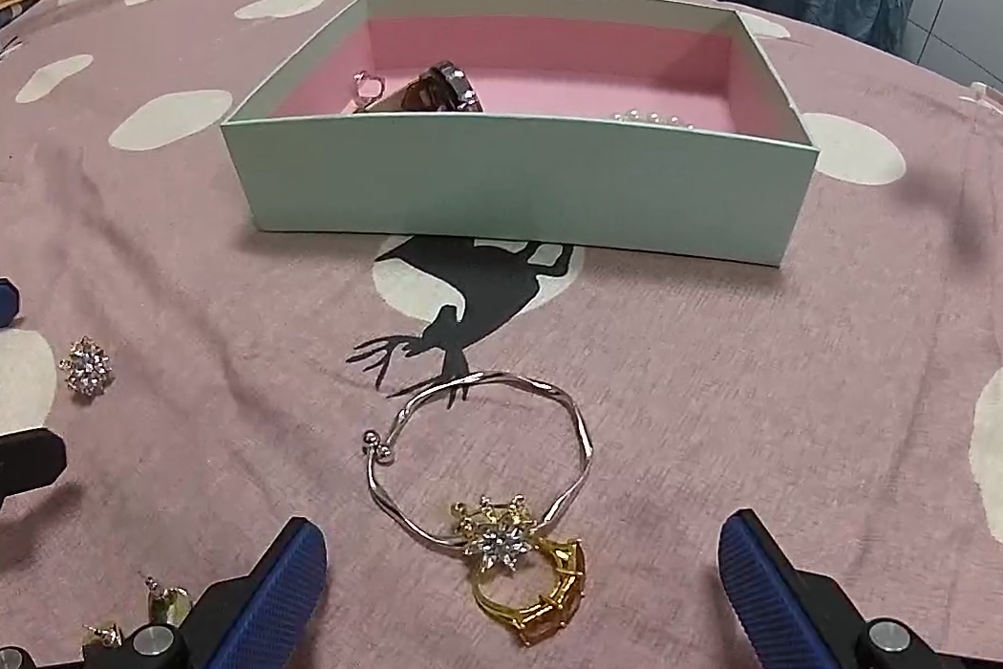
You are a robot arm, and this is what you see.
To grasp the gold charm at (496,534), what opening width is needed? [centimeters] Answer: The span of the gold charm at (496,534) from edge to edge is 2.5 cm.
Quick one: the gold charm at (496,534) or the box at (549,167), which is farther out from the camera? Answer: In this photo, of the box at (549,167) and the gold charm at (496,534), the more distant one is the box.
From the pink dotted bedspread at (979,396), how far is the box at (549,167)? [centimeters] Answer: The 3D distance between the pink dotted bedspread at (979,396) and the box at (549,167) comes to 15.7 cm.
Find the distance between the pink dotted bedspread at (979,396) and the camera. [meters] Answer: From the viewpoint of this photo, the pink dotted bedspread at (979,396) is 0.145 m away.
